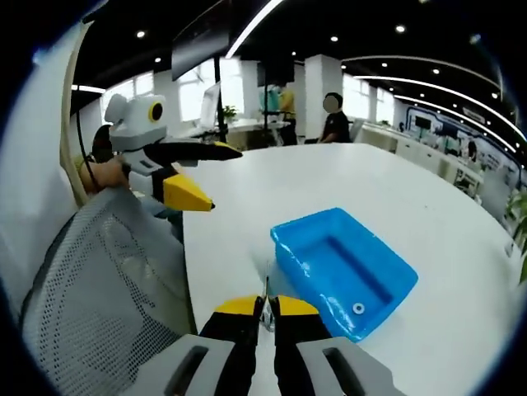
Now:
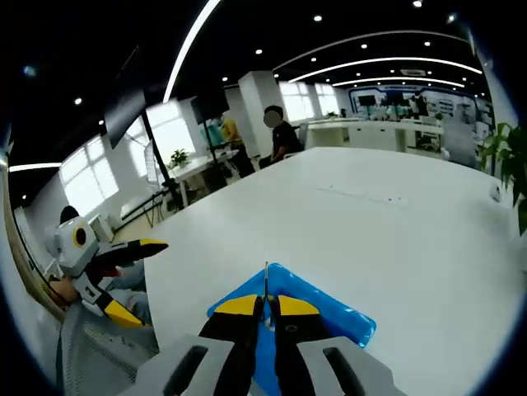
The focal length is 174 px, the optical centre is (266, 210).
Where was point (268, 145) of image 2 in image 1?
[317, 129]
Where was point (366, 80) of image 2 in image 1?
[427, 103]
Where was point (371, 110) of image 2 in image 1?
[424, 133]
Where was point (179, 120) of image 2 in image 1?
[237, 78]
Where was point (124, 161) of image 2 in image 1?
[172, 101]
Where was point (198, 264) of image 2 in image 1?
[245, 197]
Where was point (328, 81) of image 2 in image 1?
[391, 90]
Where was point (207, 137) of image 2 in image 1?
[265, 100]
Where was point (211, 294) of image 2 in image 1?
[256, 224]
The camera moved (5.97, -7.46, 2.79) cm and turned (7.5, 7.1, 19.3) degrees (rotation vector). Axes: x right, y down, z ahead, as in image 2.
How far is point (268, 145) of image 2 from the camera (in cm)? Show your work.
In image 1: (317, 129)
Lens distortion: too large to triangulate
Estimated depth ≈ 386.0 cm
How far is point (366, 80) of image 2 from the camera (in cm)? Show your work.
In image 1: (427, 103)
Lens distortion: too large to triangulate
Estimated depth ≈ 384.5 cm
